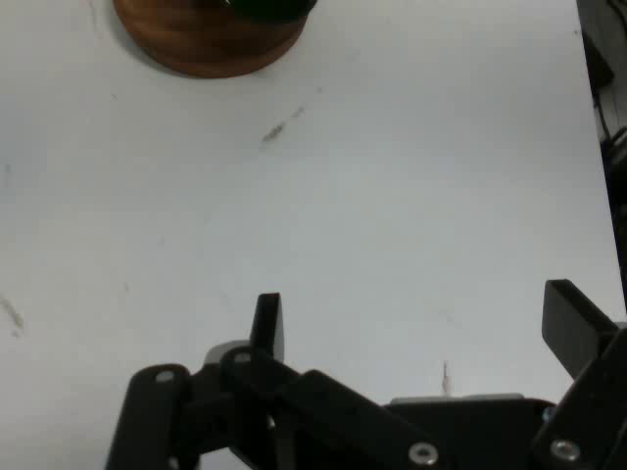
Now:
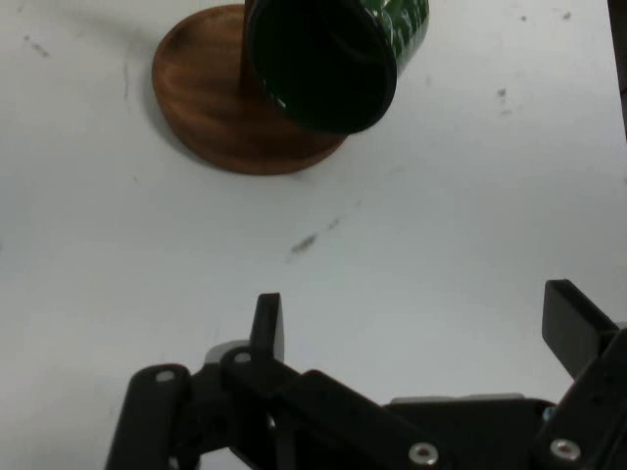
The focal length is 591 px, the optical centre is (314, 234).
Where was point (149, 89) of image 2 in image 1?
[114, 14]
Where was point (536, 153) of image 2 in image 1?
[487, 20]
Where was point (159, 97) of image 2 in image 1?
[123, 18]
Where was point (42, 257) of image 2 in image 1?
[45, 173]
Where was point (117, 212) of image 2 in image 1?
[103, 128]
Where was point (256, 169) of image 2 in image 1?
[221, 72]
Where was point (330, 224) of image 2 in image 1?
[296, 113]
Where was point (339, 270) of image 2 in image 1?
[308, 152]
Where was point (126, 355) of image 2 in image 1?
[131, 245]
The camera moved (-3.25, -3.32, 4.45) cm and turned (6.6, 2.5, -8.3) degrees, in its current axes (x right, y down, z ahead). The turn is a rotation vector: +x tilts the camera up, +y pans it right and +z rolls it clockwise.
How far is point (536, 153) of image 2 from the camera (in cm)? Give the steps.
In image 1: (487, 20)
Lens distortion: small
Without the rotation = (487, 20) rotated by (-6.6, -2.5, 8.3) degrees = (477, 120)
Shift in x = 477 - 536 = -59 px
Pixels from centre = 477 - 314 = 163 px
Depth = (focal length * move right - pixels from centre * move ahead) / shift = (591 * (-3.25) - 163 * 4.45) / (-59) = (-1920.75 - 725.35) / (-59) = -2646.1 / (-59) = 44.8 cm
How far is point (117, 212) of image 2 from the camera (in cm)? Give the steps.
In image 1: (103, 128)
Lens distortion: small
Without the rotation = (103, 128) rotated by (-6.6, -2.5, 8.3) degrees = (90, 165)
Shift in y = 165 - 212 = -47 px
Pixels from centre = 165 - 234 = -69 px
Depth = (focal length * move down - pixels from centre * move ahead) / shift = (591 * (-3.32) - (-69) * 4.45) / (-47) = (-1962.12 - (-307.05)) / (-47) = -1655.07 / (-47) = 35.2 cm
